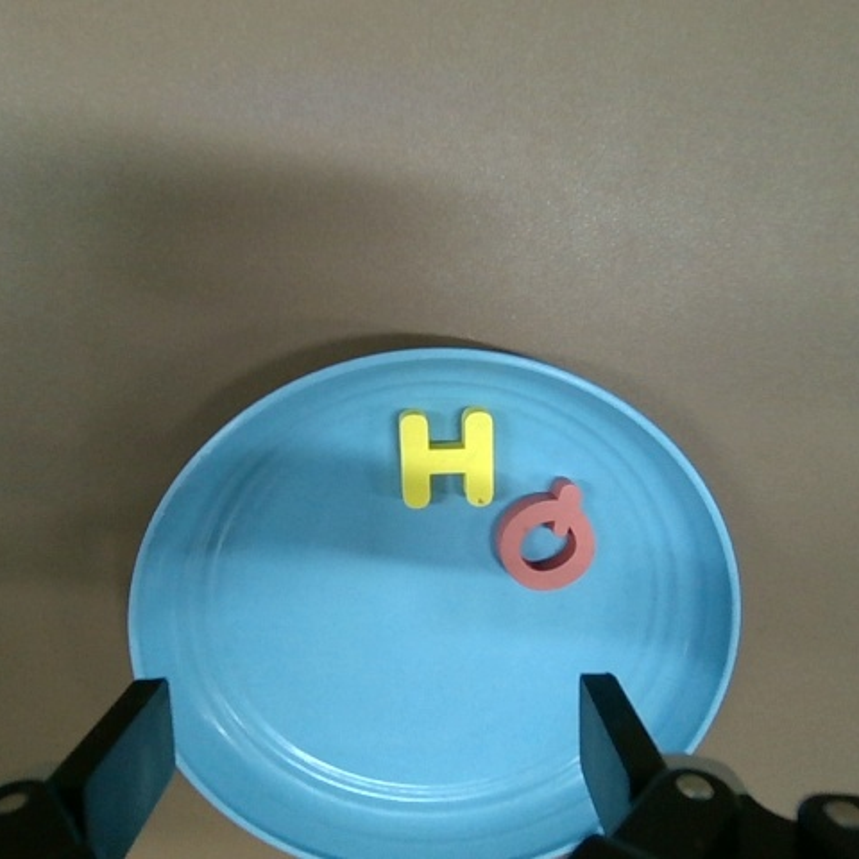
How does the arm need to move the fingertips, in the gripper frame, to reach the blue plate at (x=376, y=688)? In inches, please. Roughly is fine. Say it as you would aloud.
Left by zero inches / down by two inches / forward by three inches.
